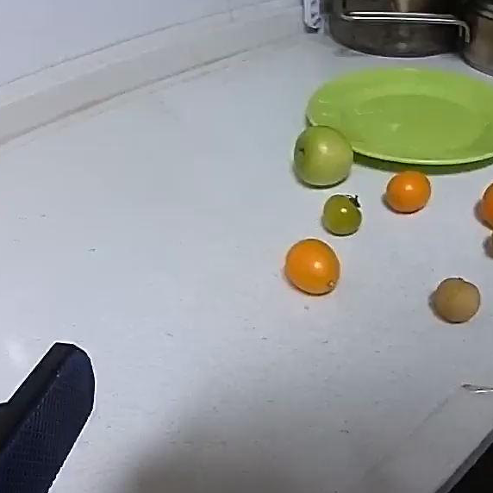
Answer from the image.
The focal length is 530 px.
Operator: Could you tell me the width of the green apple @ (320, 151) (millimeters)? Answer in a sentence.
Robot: From the image, the width of the green apple @ (320, 151) is estimated at 48mm.
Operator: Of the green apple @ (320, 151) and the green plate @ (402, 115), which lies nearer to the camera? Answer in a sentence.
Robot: Depth-wise, of the green apple @ (320, 151) and the green plate @ (402, 115), the nearer is the green apple.
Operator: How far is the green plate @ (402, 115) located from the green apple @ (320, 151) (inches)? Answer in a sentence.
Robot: The green plate @ (402, 115) and the green apple @ (320, 151) are 6in apart.
